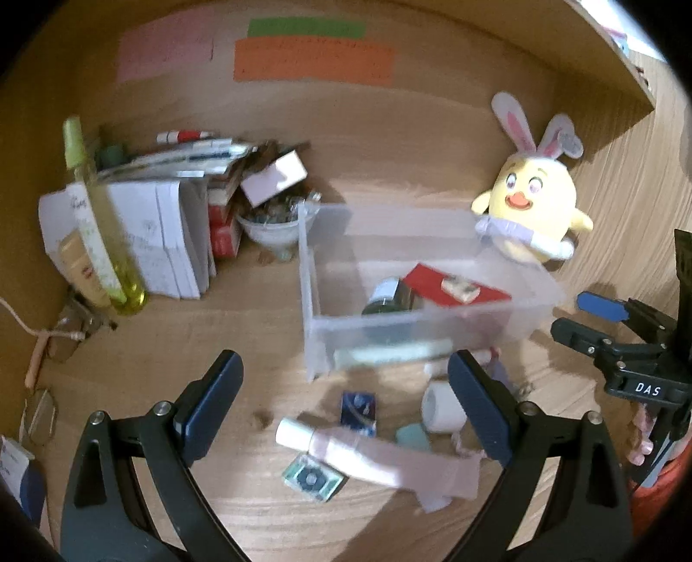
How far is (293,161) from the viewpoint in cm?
27.4

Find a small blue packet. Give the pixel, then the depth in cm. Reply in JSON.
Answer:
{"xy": [358, 409], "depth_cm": 18.4}

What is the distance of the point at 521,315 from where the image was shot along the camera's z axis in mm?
204

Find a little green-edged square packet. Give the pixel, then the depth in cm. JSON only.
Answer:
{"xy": [312, 479], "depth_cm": 13.5}

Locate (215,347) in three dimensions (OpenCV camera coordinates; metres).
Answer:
(-0.120, 0.063, 0.218)

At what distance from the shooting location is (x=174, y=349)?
0.682 feet

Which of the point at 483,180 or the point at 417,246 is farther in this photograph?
the point at 483,180

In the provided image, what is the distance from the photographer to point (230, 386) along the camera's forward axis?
8.8 cm

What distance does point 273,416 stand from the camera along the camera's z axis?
0.179 metres

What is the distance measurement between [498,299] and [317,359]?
206 millimetres

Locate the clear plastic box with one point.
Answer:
[312, 281]

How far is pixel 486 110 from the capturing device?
315 millimetres

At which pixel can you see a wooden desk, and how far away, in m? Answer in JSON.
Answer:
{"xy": [260, 320], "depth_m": 0.249}

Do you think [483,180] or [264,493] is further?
[483,180]

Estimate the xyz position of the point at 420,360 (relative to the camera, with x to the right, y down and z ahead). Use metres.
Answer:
(0.068, 0.073, 0.226)

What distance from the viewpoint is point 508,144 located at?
0.356 metres

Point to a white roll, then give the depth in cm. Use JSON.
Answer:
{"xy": [441, 409], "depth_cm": 16.1}

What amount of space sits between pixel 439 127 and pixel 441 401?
364mm

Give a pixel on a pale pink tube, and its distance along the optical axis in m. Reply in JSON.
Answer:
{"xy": [346, 450], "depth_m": 0.147}

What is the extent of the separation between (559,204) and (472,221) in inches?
5.78

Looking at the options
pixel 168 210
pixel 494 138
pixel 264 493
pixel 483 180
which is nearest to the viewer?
pixel 264 493

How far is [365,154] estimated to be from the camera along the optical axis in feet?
1.145

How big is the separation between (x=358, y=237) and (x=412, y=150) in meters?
0.173
